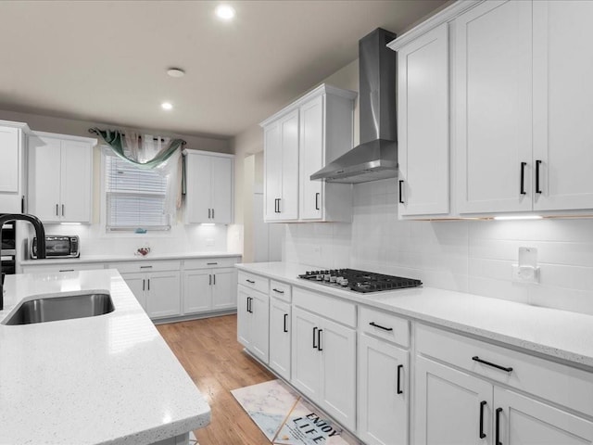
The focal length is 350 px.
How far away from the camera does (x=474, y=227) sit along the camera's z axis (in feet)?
6.90

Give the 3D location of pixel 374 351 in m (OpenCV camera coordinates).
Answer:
(0.43, 0.72, 1.95)

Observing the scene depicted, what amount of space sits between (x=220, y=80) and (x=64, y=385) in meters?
3.25

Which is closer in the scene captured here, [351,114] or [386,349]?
[386,349]

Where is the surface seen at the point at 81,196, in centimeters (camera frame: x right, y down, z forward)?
(-281, -35, 461)

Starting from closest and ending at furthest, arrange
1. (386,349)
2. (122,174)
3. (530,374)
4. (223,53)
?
(530,374)
(386,349)
(223,53)
(122,174)

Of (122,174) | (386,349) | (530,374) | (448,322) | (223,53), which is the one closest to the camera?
(530,374)

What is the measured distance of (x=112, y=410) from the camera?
2.49 ft

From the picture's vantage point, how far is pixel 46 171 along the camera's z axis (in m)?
4.38

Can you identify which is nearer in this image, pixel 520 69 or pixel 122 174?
pixel 520 69

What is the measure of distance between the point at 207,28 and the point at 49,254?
348cm

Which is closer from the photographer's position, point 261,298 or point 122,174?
point 261,298

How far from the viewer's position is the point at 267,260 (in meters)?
5.54

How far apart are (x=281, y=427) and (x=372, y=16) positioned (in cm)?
291

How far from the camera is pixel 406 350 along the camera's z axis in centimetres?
176

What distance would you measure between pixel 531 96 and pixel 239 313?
3116 millimetres

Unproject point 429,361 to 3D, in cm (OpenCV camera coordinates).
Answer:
(62, 65, 165)

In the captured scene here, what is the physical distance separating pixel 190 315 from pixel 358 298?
3735 mm

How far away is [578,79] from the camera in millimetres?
1408

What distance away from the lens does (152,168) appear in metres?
5.32

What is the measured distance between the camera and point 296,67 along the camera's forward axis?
3.29 m

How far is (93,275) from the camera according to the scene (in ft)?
8.72

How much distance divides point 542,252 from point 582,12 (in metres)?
1.07
